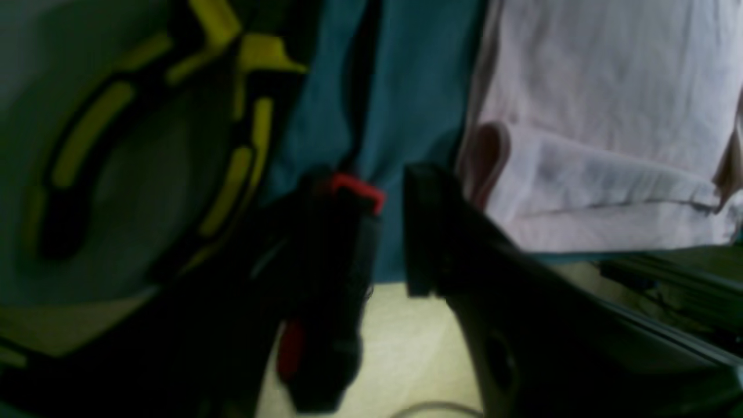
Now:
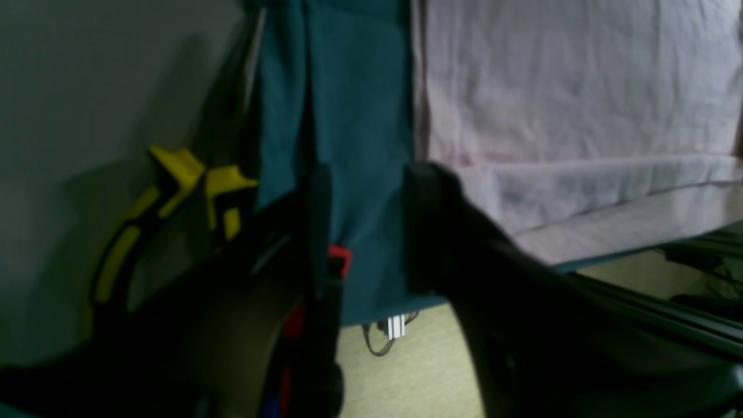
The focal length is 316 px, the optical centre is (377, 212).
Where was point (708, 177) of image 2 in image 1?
[692, 197]
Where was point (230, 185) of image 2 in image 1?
[270, 63]
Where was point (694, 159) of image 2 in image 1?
[686, 176]
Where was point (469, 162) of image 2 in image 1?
[517, 123]
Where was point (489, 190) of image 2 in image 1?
[532, 157]
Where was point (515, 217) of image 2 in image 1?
[542, 196]
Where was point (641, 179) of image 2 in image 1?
[647, 184]
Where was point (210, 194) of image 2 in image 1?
[243, 67]
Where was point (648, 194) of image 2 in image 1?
[645, 200]
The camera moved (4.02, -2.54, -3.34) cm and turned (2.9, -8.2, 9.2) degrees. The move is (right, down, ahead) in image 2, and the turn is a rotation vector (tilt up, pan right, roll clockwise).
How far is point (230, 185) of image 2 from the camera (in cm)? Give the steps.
In image 1: (270, 63)
Lens distortion: small
Corrected for the turn = (270, 63) rotated by (-2.9, 8.2, -9.2) degrees = (300, 102)
Parallax in y = 102 − 185 = -83 px
Pixels from centre = 102 − 212 = -110 px
Depth = (focal length × move down − pixels from centre × move ahead) / parallax = (316 × (-2.54) − (-110) × (-3.34)) / (-83) = (-802.64 − 367.4) / (-83) = -1170.04 / (-83) = 14.1 cm
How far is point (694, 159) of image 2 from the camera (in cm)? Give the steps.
In image 1: (686, 176)
Lens distortion: small
Corrected for the turn = (686, 176) rotated by (-2.9, 8.2, -9.2) degrees = (775, 127)
Parallax in x = 775 − 694 = 81 px
Pixels from centre = 775 − 377 = 398 px
Depth = (focal length × move right − pixels from centre × move ahead) / parallax = (316 × 4.02 − 398 × (-3.34)) / 81 = (1270.32 − (-1329.32)) / 81 = 2599.64 / 81 = 32.1 cm
